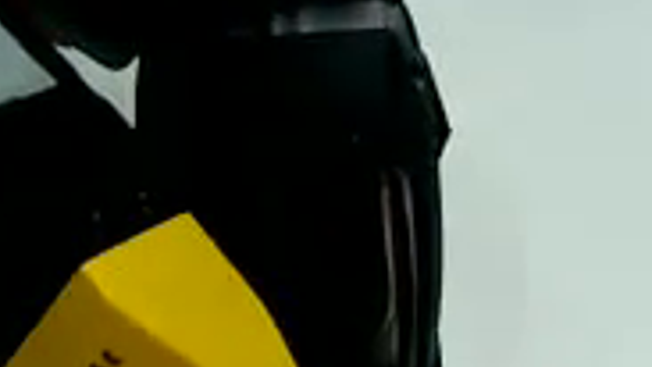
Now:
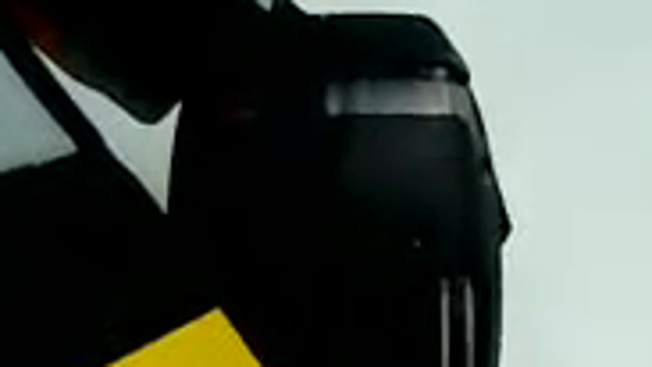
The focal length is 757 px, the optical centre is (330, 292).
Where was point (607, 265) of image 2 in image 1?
[581, 188]
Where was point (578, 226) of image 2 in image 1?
[553, 151]
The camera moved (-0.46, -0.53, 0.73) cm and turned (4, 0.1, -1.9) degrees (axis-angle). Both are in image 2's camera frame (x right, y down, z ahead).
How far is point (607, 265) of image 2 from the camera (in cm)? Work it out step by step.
Same point in image 1: (581, 188)
Lens distortion: too large to triangulate
Depth: about 18.9 cm
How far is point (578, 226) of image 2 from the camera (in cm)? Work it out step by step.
Same point in image 1: (553, 151)
Lens distortion: too large to triangulate
Depth: about 20.0 cm
